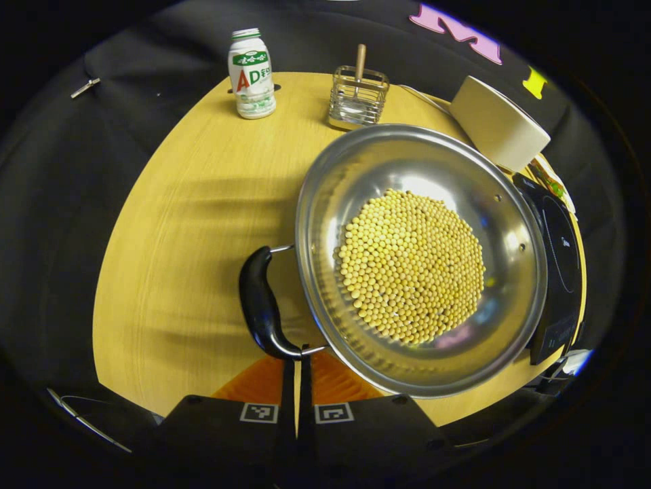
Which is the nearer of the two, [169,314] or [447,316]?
[169,314]

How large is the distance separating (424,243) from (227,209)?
0.213 m

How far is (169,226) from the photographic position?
0.192 meters

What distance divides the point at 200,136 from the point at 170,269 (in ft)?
0.776

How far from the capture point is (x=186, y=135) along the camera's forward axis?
0.824 feet

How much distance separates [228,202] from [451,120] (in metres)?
0.530

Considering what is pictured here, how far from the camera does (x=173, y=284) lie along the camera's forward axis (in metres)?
0.170

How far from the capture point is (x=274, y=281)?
18.9cm

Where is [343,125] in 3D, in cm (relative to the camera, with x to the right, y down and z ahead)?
(3.3, -20.1, 28.1)

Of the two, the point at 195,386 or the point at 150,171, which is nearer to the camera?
the point at 195,386

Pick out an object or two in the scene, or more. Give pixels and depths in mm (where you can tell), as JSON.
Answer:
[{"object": "wire basket", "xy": [357, 101]}, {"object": "white toaster", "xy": [498, 122]}, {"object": "steel pot", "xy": [379, 162]}, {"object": "black induction cooktop", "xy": [557, 265]}, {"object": "wooden table", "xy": [189, 225], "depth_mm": 197}, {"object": "small bottle", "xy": [252, 71]}]

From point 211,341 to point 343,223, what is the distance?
17.6 cm

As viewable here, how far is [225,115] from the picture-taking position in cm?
28.1

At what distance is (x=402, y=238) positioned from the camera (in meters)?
0.212

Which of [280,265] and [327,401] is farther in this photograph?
[280,265]

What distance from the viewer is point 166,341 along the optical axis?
0.479ft

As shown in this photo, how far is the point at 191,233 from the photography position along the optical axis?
7.62 inches

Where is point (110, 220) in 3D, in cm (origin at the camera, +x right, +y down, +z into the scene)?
(-65.2, -9.3, 41.3)
